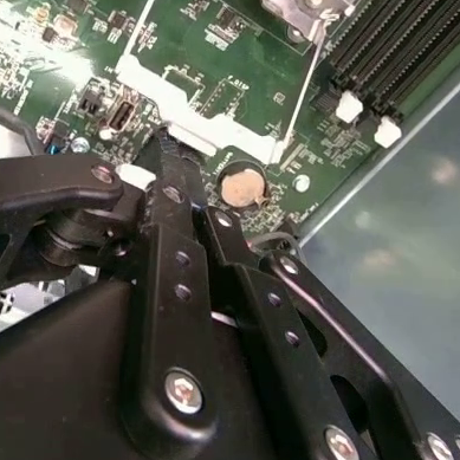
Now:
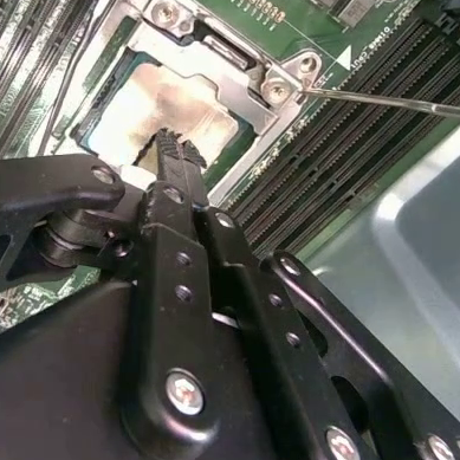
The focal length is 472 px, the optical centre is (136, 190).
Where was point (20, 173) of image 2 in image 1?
on the gripper
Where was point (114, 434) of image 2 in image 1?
on the gripper
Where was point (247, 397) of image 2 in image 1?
on the gripper
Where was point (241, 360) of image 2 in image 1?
on the gripper
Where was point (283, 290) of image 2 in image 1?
on the gripper
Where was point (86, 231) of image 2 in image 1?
moved
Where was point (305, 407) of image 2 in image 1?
on the gripper
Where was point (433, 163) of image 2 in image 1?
out of view
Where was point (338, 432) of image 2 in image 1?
on the gripper
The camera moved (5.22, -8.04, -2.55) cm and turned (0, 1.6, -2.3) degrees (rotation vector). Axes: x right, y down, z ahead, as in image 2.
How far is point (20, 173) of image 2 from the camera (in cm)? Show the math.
Match in image 1: it moves with the camera, so can't triangulate
Depth ~ 9.8 cm
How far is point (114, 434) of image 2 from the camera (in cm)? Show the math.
Match in image 1: it moves with the camera, so can't triangulate
Depth ~ 5.9 cm
